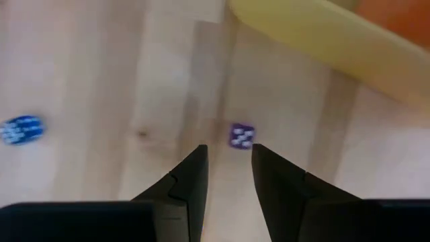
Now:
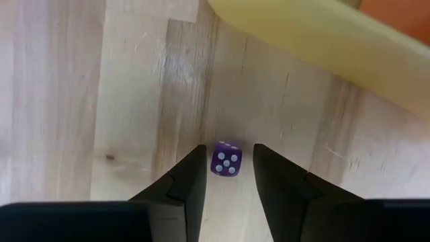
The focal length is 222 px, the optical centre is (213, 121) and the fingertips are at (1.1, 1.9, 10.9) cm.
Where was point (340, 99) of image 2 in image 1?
[338, 90]
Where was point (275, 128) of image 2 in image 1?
[281, 114]
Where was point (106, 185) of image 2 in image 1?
[138, 158]
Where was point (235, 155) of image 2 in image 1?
[249, 131]
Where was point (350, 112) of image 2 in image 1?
[347, 101]
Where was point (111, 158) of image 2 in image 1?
[144, 135]
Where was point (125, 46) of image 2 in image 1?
[161, 44]
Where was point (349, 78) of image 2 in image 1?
[347, 71]
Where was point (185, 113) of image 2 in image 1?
[207, 101]
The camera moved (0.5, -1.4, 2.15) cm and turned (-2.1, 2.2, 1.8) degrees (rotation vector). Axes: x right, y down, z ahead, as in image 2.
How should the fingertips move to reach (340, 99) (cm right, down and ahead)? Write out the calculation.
Match in image 1: (338, 90)
Lens distortion: small
With the camera's turn undone = (338, 90) rotated by (2.1, -2.2, -1.8) degrees = (327, 79)
Disparity in y = 79 - 99 = -20 px
Pixels from centre = 79 - 121 = -42 px
Depth = (focal length · move down - pixels from centre · move ahead) / disparity = (222 · (-1.4) - (-42) · 2.15) / (-20) = (-310.8 - (-90.3)) / (-20) = -220.5 / (-20) = 11.0 cm
Right of the camera = (x - centre x) · depth / focal length = (340 - 213) · 11.0 / 222 = 6.3 cm
Down from the camera = (y - centre y) · depth / focal length = (99 - 121) · 11.0 / 222 = -1.1 cm
Offset = (right, down, depth) - fingertips = (6.3, -1.1, 11.0) - (1.1, 1.9, 10.9) = (5.2, -3.0, 0.1) cm
Between the fingers? no
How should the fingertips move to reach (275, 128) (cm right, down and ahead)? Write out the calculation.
Match in image 1: (281, 114)
Lens distortion: small
With the camera's turn undone = (281, 114) rotated by (2.1, -2.2, -1.8) degrees = (272, 104)
Disparity in y = 104 - 128 = -24 px
Pixels from centre = 104 - 121 = -17 px
Depth = (focal length · move down - pixels from centre · move ahead) / disparity = (222 · (-1.4) - (-17) · 2.15) / (-24) = (-310.8 - (-36.55)) / (-24) = -274.25 / (-24) = 11.4 cm
Right of the camera = (x - centre x) · depth / focal length = (275 - 213) · 11.4 / 222 = 3.2 cm
Down from the camera = (y - centre y) · depth / focal length = (128 - 121) · 11.4 / 222 = 0.4 cm
Offset = (right, down, depth) - fingertips = (3.2, 0.4, 11.4) - (1.1, 1.9, 10.9) = (2.1, -1.5, 0.5) cm
Between the fingers? maybe
